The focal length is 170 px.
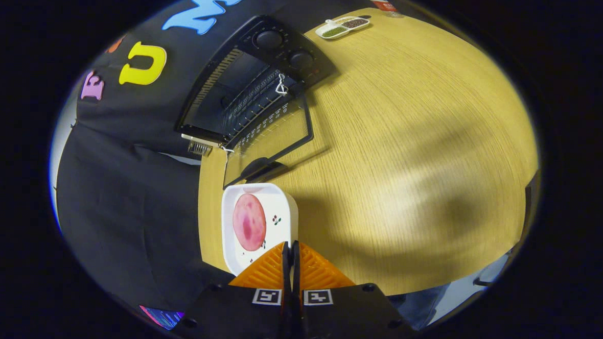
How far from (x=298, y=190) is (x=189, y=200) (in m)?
0.876

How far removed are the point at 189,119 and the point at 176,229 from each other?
74.6 centimetres

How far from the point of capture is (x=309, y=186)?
242mm

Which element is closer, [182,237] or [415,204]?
[415,204]

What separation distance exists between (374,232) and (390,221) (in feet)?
0.079

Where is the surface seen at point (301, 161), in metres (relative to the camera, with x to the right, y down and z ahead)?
(0.000, -0.015, 0.264)

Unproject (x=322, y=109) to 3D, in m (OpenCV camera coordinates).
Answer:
(0.035, -0.115, 0.259)

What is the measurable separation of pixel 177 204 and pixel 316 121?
0.926 m

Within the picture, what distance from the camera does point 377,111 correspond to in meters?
0.193

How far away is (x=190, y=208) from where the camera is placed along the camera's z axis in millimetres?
796

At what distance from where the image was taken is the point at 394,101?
178 millimetres

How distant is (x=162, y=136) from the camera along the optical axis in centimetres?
74.8

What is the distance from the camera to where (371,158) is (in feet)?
0.620

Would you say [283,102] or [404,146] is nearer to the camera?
[404,146]

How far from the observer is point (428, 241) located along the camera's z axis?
0.389 ft

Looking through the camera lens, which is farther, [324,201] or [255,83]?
[255,83]

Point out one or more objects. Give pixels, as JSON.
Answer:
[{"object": "white plate", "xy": [281, 203]}]

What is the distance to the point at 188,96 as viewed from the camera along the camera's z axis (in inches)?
8.76
